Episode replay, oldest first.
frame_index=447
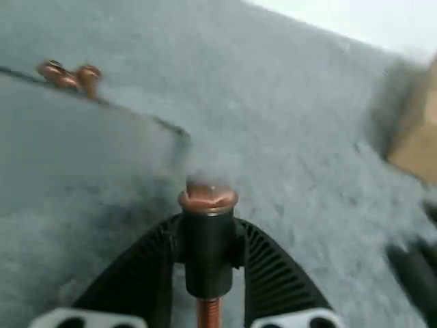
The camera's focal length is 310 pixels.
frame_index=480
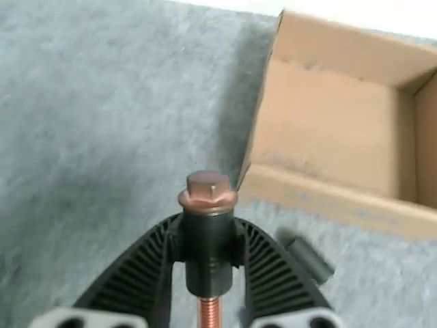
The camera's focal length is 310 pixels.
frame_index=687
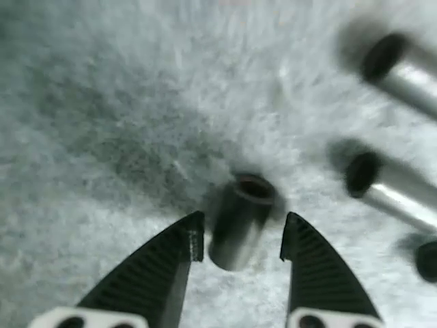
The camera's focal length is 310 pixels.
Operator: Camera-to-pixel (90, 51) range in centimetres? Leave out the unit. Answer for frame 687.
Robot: 11.2
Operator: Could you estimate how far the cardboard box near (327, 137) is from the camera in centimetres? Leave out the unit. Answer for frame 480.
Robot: 28.8
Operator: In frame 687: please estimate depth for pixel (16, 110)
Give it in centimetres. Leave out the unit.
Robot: 12.1
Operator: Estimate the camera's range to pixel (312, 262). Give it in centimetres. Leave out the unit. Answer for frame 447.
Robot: 19.4
